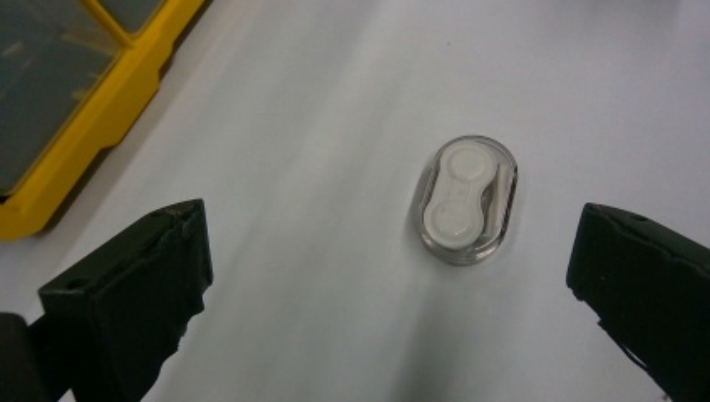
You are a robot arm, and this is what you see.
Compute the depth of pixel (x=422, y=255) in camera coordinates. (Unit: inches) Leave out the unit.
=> 7.1
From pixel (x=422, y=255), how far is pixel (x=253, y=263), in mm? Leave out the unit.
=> 88
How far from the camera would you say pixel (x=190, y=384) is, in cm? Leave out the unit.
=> 17.3
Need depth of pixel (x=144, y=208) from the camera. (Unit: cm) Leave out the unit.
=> 21.6
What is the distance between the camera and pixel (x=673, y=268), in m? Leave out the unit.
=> 0.064
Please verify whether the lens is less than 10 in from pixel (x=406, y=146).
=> Yep
